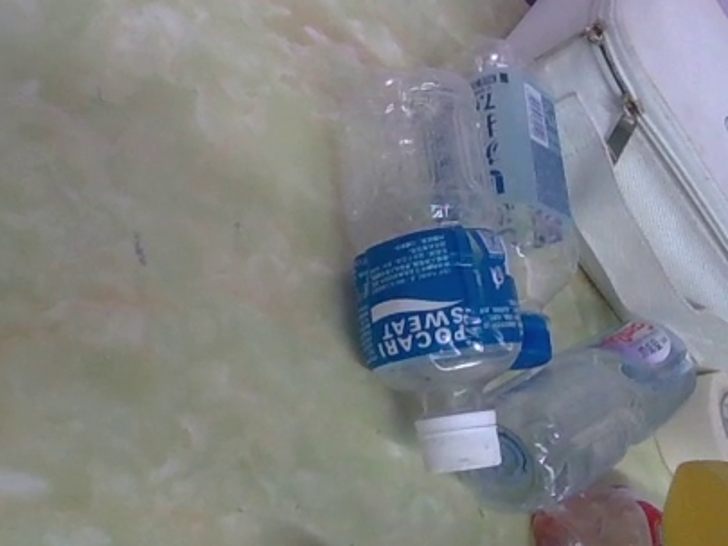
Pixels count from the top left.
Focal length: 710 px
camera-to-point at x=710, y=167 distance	381mm.
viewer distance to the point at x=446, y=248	269mm.
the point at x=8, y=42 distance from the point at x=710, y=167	341mm.
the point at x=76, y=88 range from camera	246mm.
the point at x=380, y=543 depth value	281mm.
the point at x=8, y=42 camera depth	233mm.
